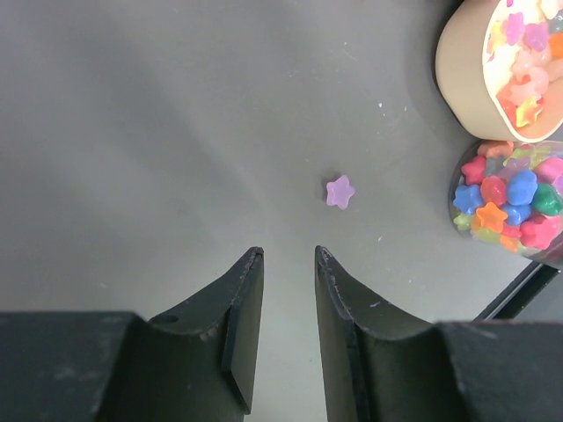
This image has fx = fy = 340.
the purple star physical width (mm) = 20
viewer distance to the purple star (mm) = 222
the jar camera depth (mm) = 228
